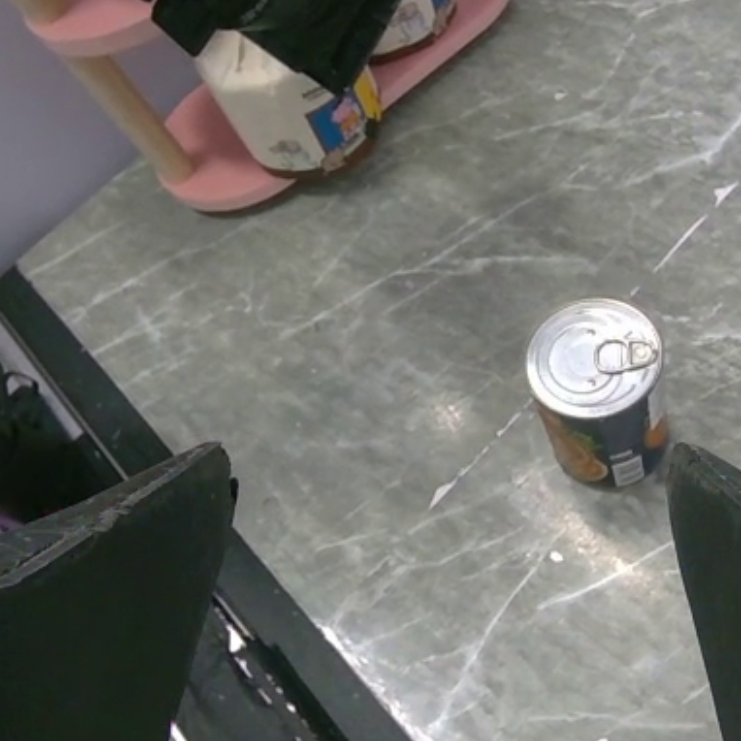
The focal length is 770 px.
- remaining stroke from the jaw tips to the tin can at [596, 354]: 18.2 centimetres
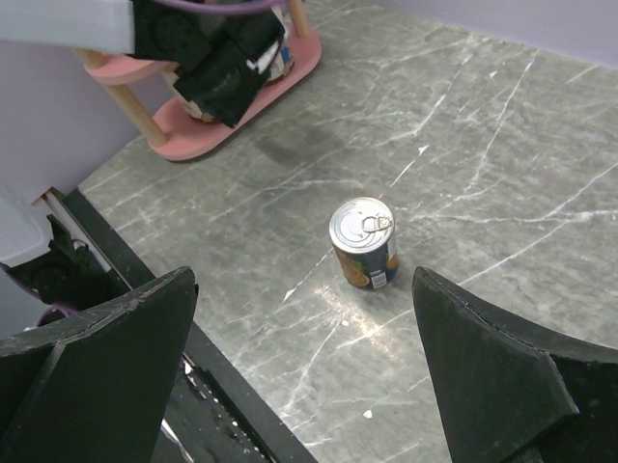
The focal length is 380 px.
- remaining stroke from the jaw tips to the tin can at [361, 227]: 18.8 centimetres
